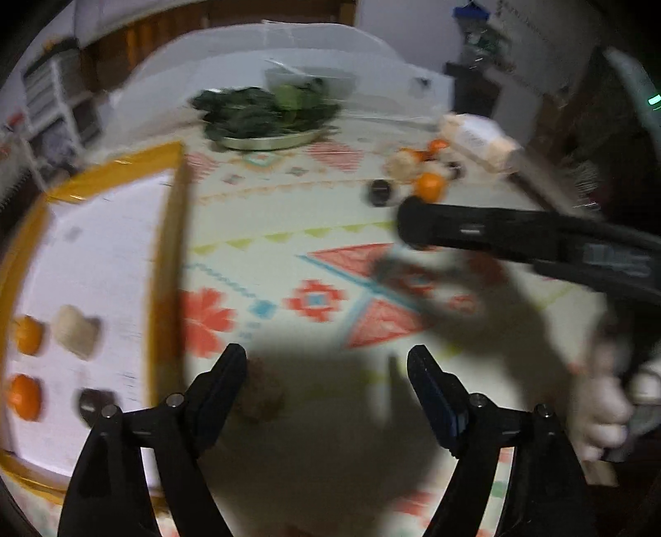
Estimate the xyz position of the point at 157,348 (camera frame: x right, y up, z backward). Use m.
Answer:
(-0.081, -0.032, -0.096)

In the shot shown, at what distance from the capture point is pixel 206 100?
0.25 m

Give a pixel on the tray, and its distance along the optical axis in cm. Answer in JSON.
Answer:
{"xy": [165, 248], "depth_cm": 13.1}

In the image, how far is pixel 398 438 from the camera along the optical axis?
11.6cm

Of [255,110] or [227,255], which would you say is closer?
[227,255]

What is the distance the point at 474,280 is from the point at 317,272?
0.13 meters

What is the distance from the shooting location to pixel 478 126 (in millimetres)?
345

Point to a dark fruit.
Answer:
[92, 405]

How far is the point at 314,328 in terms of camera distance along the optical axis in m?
0.15

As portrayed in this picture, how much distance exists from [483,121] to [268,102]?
1.353 ft

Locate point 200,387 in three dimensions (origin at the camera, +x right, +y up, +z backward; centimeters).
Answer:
(-4.6, -3.9, -7.7)

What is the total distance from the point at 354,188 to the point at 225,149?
182 millimetres

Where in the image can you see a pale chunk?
(76, 332)

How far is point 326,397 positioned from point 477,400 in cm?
8.2

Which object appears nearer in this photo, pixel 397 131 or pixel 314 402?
pixel 314 402

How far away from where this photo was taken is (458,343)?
15.6 cm

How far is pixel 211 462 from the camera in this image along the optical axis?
0.10m

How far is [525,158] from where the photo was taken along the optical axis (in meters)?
0.52

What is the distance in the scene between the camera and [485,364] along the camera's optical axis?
147mm

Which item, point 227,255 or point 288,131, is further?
point 288,131
